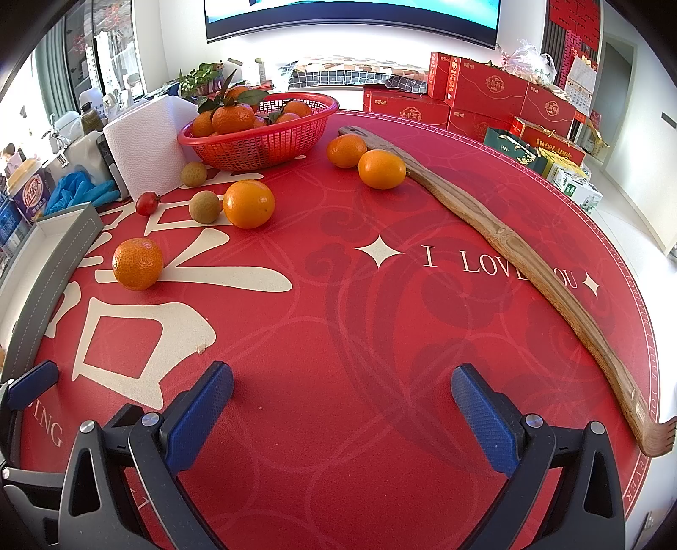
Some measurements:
[request] For this image, determine the depth of the stick at 438,186. Tell me briefly.
[reply] 19.5 cm.
[request] Which is farther out, the long wooden back scratcher at 504,246 or the red basket at 262,148? Answer in a sentence.
[reply] That would be the red basket.
[request] Which of the cherry tomato at 147,203 and point 218,82 is at the greater distance from the camera? Tell me briefly.
[reply] point 218,82
[request] Would point 392,88 be farther from the viewpoint than the bumpy mandarin at 138,263? Answer yes or no.
[reply] yes
[request] Can you estimate how far the cherry tomato at 147,203 is from point 433,224? Answer in a sentence.
[reply] That's roughly 24.8 cm.
[request] Going by depth from the camera, is point 300,366 the nearer one relative to point 433,224? Answer yes or no.
[reply] yes
[request] Please report the distance between the lens and point 340,408. Answer in a sentence.
[reply] That's 10.5 cm.
[request] Is point 166,448 less than 2.3 cm away from where the picture was taken? Answer yes or no.
[reply] no
